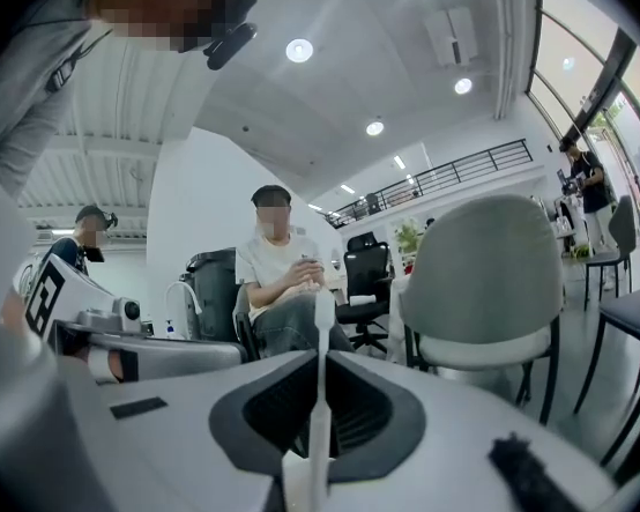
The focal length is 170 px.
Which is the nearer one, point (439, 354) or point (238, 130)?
point (439, 354)

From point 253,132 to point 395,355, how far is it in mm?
6321

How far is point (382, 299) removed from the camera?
1441mm

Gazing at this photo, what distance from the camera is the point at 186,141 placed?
1.396m

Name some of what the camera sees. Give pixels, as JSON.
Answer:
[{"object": "thin white toothbrush", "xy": [320, 405]}]

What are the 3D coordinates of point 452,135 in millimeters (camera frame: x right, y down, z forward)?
(4289, -4028, 4252)

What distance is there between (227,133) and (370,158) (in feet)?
16.298

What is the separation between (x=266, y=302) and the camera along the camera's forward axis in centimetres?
63.4

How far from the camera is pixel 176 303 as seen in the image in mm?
1111

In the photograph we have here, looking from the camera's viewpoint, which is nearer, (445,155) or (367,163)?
(445,155)

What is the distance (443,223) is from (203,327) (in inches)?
53.90

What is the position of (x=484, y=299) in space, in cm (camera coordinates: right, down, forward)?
(29.8, 7.6, 23.6)

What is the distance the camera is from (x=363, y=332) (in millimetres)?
1410

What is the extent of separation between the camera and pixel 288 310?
1.405ft

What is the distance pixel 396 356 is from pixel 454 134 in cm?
695.9

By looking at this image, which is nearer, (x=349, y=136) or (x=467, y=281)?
(x=467, y=281)

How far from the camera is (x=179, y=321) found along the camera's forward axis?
1.090 meters

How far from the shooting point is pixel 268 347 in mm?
486
